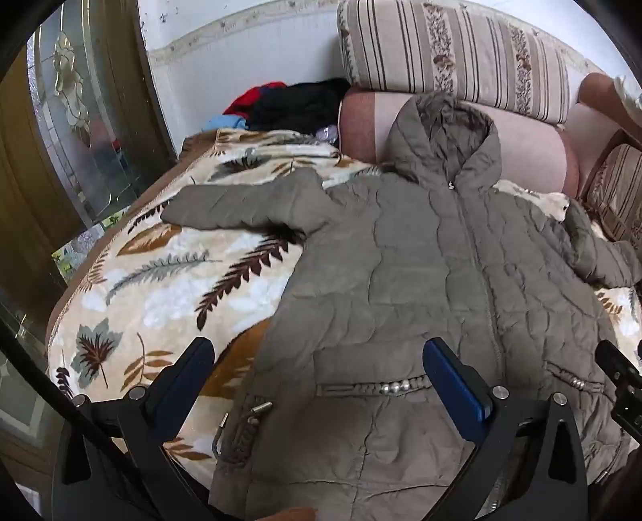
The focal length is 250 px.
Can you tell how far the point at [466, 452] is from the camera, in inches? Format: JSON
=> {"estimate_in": 5.5}
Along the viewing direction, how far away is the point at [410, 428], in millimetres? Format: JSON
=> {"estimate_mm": 170}
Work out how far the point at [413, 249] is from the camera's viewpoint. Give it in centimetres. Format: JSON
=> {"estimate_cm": 31.6}
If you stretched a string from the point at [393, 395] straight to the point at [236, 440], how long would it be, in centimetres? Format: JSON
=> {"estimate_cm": 14.8}
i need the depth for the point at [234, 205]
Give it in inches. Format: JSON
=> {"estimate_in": 17.0}
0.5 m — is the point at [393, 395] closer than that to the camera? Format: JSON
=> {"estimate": true}
